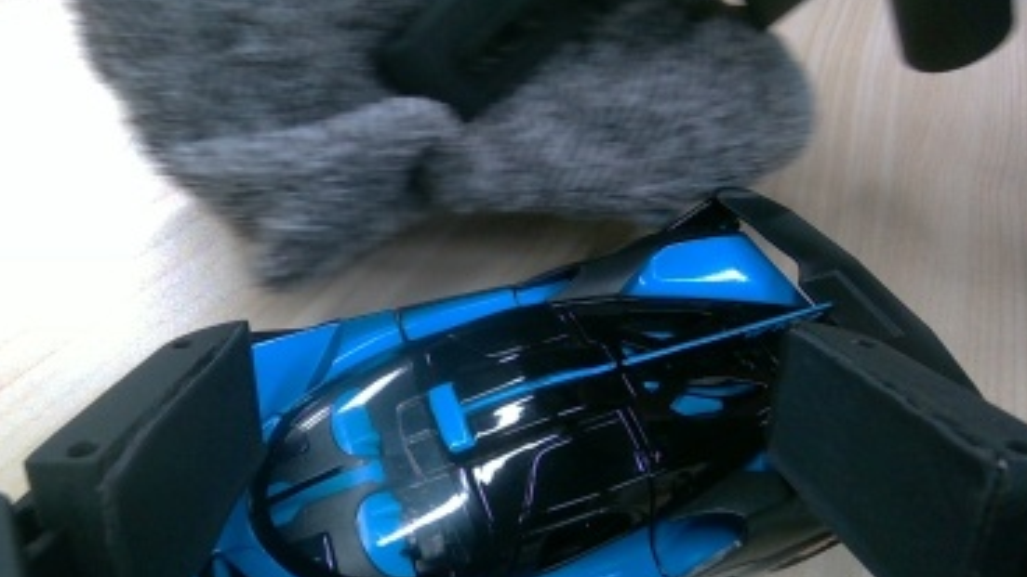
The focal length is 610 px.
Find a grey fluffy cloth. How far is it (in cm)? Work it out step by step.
Position in the image: (657, 112)
Endpoints: (138, 131), (805, 131)
Size in pixels = 805 - 138 = 667 px
Real size ≈ 14.3 cm
Distance from the camera = focal length * real size / size in pixels = 610 * 14.3 / 667 = 13.1 cm
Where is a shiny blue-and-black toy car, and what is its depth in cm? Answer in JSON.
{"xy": [498, 466], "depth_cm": 9.0}
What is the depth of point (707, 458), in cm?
9.4
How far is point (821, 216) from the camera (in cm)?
18.0
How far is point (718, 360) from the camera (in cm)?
10.4
